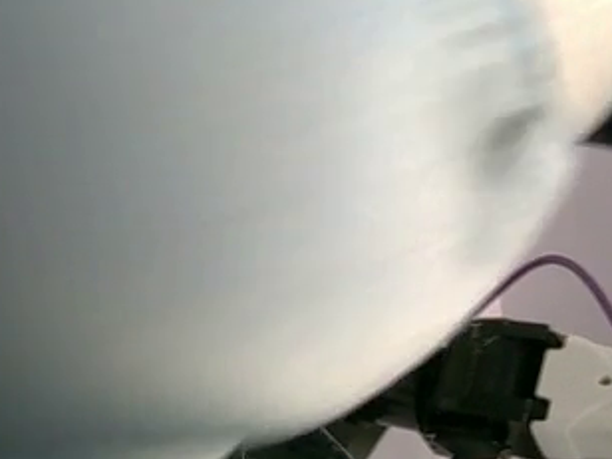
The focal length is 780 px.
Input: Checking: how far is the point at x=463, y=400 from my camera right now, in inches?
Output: Around 19.1 inches.
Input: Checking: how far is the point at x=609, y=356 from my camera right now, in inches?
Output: Around 18.1 inches.
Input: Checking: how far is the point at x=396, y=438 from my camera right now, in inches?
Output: Around 25.1 inches.
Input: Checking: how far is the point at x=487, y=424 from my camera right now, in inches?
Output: Around 18.9 inches.
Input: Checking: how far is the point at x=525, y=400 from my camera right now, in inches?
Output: Around 18.4 inches.
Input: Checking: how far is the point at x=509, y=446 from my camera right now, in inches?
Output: Around 19.0 inches.
